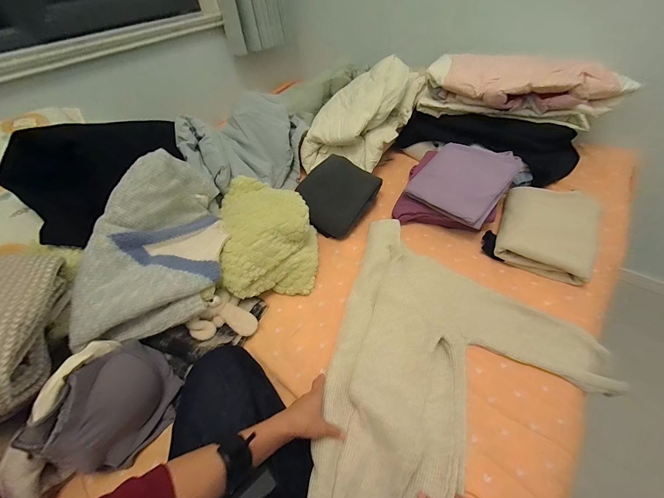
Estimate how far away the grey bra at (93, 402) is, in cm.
50.6
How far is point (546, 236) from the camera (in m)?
0.68
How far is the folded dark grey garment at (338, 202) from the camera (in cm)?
87.1
